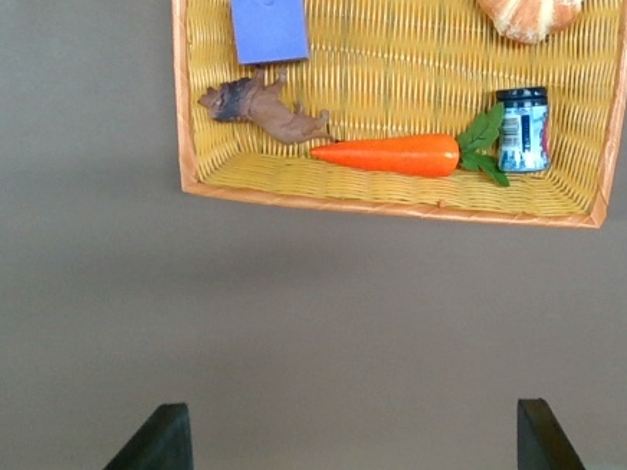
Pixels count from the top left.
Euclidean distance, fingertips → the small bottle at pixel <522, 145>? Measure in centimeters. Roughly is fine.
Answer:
40 cm
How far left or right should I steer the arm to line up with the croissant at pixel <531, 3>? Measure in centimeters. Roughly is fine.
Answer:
14 cm right
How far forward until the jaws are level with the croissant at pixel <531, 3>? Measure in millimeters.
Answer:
349 mm
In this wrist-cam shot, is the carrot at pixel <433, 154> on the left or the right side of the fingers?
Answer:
Right
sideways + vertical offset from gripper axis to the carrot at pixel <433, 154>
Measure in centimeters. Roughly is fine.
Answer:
5 cm right / 7 cm up
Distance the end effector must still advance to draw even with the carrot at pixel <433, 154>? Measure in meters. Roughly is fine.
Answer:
0.37 m
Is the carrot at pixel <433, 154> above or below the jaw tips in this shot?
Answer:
Above
